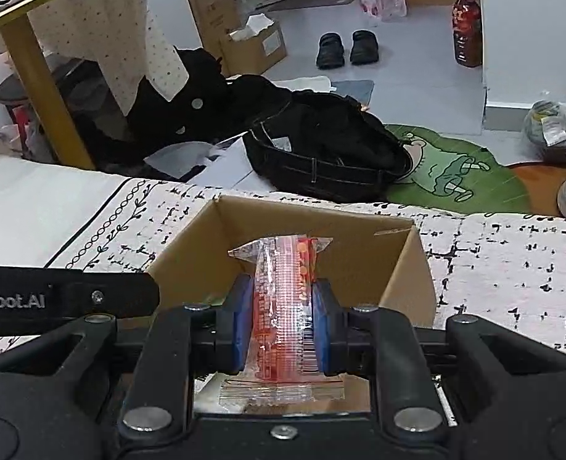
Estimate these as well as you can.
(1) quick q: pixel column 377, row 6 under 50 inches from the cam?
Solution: No
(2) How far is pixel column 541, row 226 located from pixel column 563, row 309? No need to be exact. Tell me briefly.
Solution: Approximately 3 inches.
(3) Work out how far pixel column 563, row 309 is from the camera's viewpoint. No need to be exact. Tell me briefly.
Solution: 11 inches.
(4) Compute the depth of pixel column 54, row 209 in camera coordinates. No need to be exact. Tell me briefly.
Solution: Roughly 22 inches.
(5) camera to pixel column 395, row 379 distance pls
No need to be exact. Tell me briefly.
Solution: Close to 3 inches.
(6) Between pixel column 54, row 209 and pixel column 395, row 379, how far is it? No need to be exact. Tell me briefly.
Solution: 23 inches or so.
